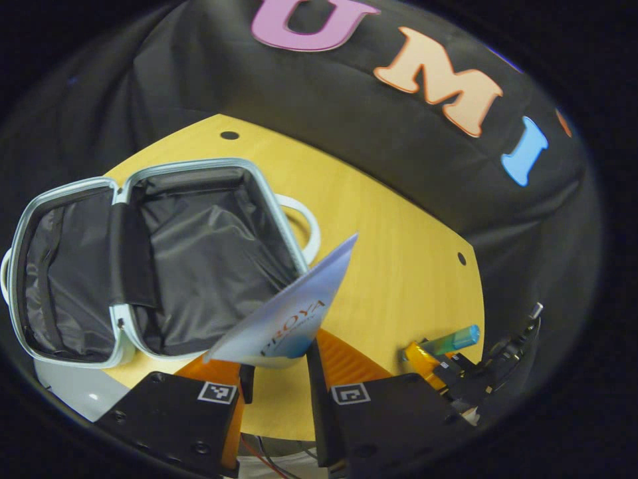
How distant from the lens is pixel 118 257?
149 millimetres

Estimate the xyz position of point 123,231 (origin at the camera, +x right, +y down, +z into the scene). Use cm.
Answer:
(-22.3, -1.3, 16.8)

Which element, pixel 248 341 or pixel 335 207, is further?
pixel 335 207

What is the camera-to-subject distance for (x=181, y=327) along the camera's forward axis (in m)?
0.196

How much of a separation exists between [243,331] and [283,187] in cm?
39.6

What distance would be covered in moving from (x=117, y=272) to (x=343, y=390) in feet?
0.751

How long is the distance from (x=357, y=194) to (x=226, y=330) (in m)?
0.455

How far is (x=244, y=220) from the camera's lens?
1.048 feet

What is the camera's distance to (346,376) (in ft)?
0.256

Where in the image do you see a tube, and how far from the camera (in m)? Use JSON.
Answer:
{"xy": [292, 313], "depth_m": 0.091}

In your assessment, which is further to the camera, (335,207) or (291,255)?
(335,207)

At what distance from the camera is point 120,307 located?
0.126 m

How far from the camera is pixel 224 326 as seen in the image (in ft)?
0.732

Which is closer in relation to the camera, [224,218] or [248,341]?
[248,341]

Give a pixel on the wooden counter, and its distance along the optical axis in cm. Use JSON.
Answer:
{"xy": [393, 253], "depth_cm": 45.9}

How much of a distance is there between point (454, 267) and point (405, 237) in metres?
0.231

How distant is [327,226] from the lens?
42.0cm

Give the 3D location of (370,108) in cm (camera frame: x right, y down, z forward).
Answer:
(14.6, -37.5, 43.5)

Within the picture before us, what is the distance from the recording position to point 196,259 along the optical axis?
255mm

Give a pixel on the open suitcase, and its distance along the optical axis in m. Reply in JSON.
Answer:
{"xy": [159, 259], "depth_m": 0.226}
